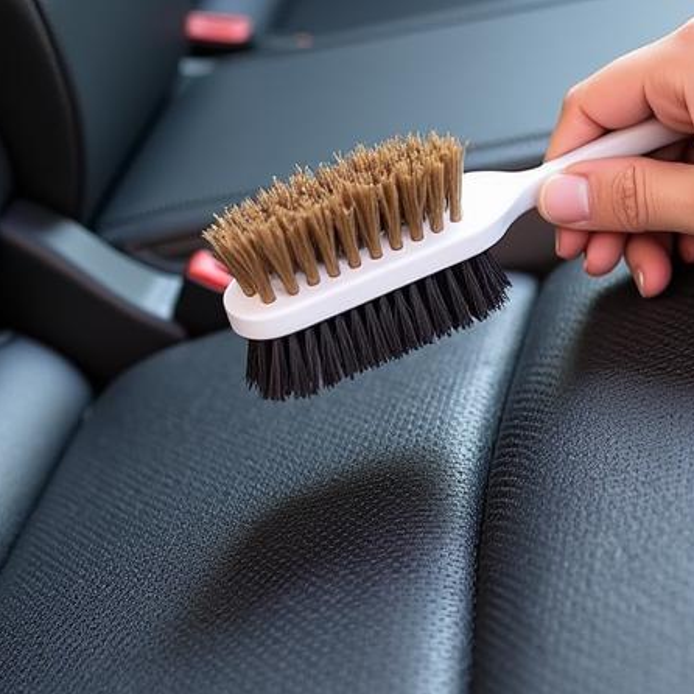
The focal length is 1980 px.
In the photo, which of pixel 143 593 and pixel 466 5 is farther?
pixel 466 5

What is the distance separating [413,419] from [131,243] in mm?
312

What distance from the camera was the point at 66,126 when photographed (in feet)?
3.62

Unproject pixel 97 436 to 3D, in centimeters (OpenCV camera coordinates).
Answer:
(-13, 5, 102)

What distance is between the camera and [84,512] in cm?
93

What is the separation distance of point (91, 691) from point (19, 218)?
0.39 m

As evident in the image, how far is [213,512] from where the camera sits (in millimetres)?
876

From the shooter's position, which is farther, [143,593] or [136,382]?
[136,382]

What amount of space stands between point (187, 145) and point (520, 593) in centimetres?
56

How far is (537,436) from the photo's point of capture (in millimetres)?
839

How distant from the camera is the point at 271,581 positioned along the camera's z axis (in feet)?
2.66

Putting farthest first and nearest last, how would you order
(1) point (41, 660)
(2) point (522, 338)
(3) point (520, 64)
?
(3) point (520, 64) > (2) point (522, 338) > (1) point (41, 660)

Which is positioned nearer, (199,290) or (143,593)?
(143,593)

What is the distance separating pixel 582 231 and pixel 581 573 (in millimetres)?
216

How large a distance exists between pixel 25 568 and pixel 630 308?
30 centimetres

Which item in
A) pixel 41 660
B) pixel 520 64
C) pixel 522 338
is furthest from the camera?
pixel 520 64

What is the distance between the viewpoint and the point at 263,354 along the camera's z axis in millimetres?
866

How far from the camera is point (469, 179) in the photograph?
90 centimetres

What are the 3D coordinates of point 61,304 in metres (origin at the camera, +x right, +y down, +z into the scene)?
(-0.16, -0.02, 1.11)

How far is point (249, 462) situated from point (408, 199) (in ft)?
0.48

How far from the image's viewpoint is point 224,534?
854mm

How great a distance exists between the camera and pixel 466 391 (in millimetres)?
923

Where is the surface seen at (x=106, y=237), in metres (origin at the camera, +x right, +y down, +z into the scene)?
(-0.14, -0.06, 1.17)
